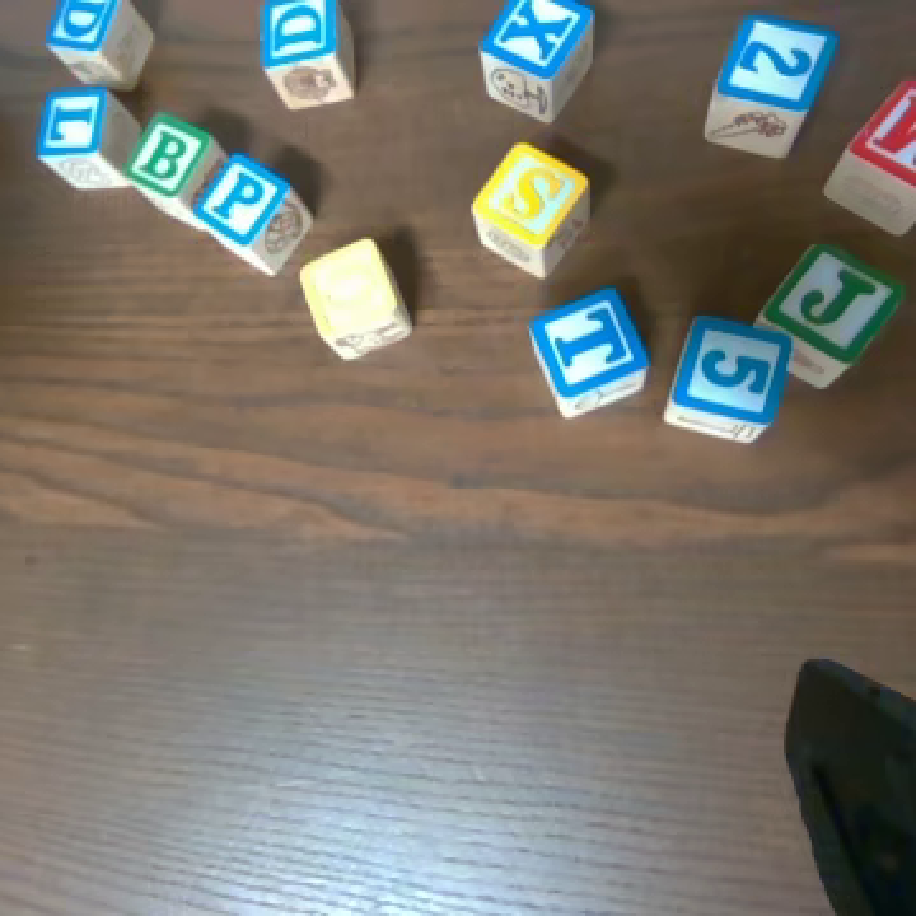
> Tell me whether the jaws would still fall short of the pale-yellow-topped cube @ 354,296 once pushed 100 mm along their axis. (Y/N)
Y
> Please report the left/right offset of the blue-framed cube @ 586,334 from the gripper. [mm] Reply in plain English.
78 mm to the right, more or less.
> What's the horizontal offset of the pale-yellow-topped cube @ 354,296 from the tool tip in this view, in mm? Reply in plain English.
3 mm to the right or so.
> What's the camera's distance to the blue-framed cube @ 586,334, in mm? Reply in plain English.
Roughly 269 mm from the viewpoint.
